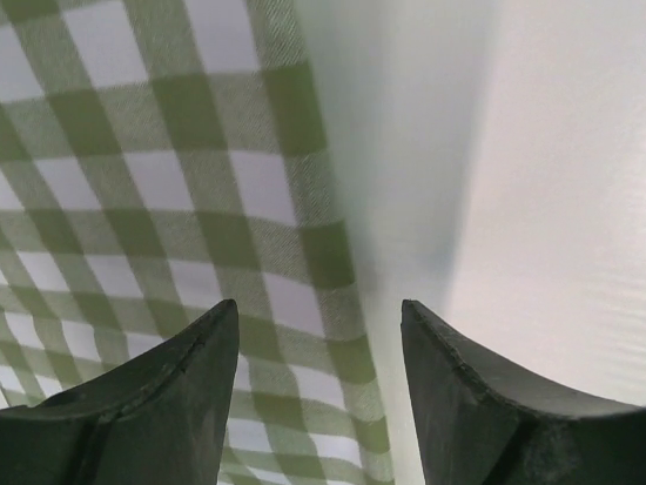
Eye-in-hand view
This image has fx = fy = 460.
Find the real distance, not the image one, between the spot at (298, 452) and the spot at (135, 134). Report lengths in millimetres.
181 mm
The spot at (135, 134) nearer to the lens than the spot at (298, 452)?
yep
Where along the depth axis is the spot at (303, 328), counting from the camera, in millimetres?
188 mm
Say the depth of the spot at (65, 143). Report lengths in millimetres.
179 mm
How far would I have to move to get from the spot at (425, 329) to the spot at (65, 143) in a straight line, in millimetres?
155 mm
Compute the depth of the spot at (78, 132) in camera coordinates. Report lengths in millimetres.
173 mm
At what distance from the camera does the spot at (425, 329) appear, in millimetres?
114 mm
